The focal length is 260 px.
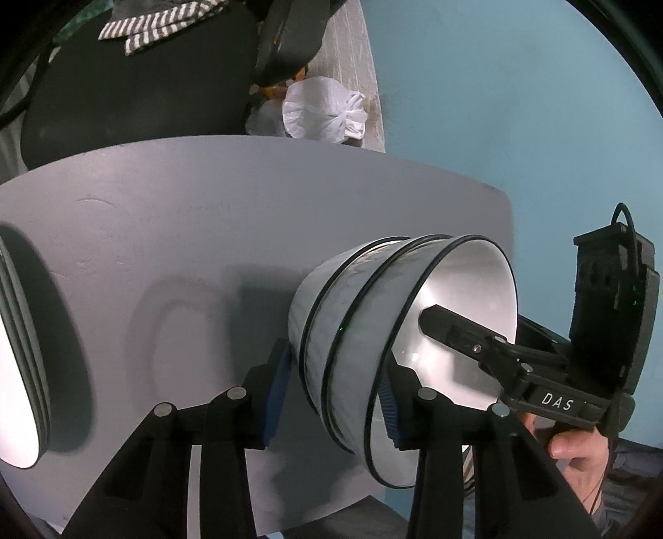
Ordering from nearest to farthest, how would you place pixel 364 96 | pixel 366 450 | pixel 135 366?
pixel 366 450 → pixel 135 366 → pixel 364 96

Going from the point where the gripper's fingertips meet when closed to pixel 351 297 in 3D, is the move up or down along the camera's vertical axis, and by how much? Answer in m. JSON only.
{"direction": "up", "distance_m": 0.029}

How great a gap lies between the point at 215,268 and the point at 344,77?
0.728 meters

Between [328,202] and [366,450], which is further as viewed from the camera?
[328,202]

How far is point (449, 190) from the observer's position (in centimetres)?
21.9

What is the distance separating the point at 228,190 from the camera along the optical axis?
129 mm

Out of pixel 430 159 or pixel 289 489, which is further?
pixel 430 159

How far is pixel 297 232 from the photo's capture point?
0.153 meters

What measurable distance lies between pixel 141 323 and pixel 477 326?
0.182m

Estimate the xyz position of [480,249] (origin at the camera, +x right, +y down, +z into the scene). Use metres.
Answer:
(0.067, -0.014, 0.100)

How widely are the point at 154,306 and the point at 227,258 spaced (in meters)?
0.051

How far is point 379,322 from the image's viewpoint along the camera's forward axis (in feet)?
0.223

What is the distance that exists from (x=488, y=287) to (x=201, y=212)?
161mm

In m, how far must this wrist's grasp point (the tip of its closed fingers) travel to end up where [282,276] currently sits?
0.051

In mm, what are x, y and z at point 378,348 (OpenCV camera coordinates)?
(12, 18, 64)

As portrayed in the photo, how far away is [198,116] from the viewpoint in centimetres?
28.2

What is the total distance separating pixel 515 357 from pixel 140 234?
0.198 meters

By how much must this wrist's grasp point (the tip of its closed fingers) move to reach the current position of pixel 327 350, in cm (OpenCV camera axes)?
(-0.1, -1.2, -4.9)

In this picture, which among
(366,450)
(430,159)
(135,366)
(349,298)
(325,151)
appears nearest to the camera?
(366,450)

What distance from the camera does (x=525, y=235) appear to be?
0.286m

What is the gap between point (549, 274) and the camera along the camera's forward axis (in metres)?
0.258

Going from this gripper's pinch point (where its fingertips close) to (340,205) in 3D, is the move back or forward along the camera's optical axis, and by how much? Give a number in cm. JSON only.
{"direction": "forward", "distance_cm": 3.4}

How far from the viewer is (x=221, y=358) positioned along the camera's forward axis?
13.9 cm

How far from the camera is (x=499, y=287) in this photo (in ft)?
0.367

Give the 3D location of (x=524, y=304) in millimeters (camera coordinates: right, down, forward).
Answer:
(288, 37, 299)

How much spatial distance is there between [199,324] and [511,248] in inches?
15.31

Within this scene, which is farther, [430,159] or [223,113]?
[430,159]
